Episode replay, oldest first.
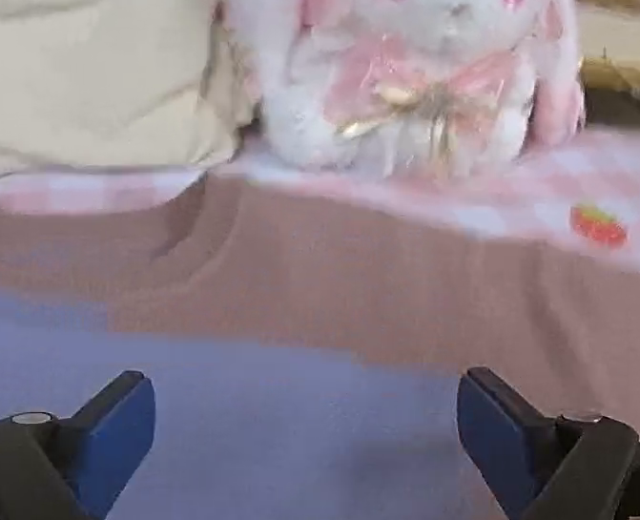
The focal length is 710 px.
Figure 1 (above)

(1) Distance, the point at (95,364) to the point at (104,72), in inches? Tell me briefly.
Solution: Around 6.7 in, point to point.
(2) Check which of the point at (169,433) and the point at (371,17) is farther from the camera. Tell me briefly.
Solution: The more distant is the point at (371,17).
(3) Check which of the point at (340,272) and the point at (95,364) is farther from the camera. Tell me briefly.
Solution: Looks like the point at (340,272).
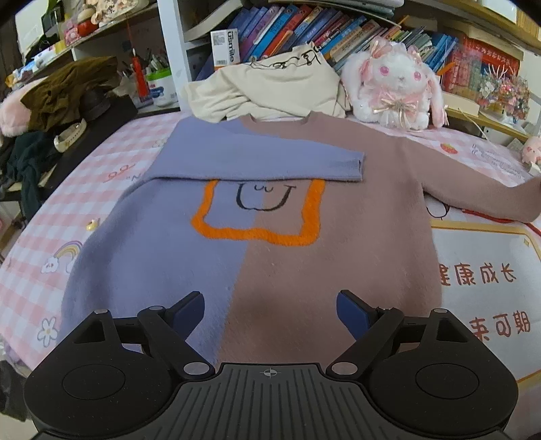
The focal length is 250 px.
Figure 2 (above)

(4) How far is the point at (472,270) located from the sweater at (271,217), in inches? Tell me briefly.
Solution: It's about 9.0 in.
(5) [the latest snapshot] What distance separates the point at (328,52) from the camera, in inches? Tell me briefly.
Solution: It's about 18.1 in away.
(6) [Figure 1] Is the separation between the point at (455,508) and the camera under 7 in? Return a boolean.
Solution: False
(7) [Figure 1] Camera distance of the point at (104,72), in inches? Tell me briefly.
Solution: Estimated at 13.7 in.
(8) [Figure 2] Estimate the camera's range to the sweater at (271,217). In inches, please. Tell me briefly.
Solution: Estimated at 10.3 in.
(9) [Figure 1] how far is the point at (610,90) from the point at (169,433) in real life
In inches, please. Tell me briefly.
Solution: I get 17.1 in.
